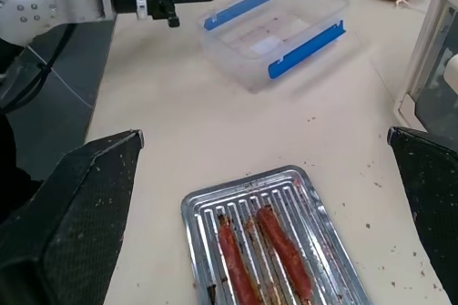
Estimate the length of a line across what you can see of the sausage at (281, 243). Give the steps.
Physical size ≈ 9.0 cm
Endpoints: (263, 208), (310, 297)
Size in pixels = √((310 - 263)² + (297 - 208)²) = 101 px
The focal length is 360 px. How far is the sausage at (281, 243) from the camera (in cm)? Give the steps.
Distance from the camera = focal length · physical size / size in pixels = 360 · 9.0 / 101 = 32.1 cm
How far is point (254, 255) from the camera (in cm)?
33.7
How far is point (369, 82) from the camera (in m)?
0.509
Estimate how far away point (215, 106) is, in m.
0.493
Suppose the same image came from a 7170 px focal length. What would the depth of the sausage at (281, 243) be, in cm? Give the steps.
Distance from the camera = focal length · physical size / size in pixels = 7170 · 9.0 / 101 = 638.9 cm
